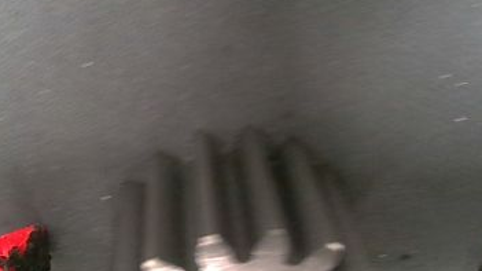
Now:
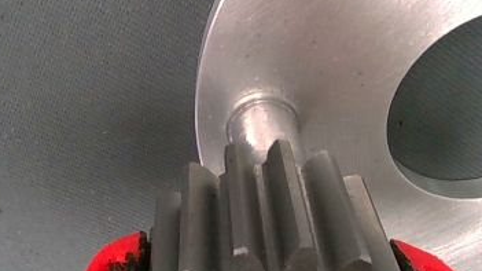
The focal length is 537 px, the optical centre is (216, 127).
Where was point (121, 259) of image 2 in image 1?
on the gripper
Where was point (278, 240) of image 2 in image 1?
on the gripper
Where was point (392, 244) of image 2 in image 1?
on the gripper
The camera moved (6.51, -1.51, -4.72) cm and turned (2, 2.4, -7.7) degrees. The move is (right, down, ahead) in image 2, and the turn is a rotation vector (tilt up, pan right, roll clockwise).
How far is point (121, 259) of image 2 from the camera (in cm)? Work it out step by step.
Same point in image 1: it moves with the camera, so can't triangulate
Depth by eye ≈ 8.1 cm
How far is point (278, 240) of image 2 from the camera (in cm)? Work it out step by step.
Same point in image 1: it moves with the camera, so can't triangulate
Depth by eye ≈ 7.5 cm
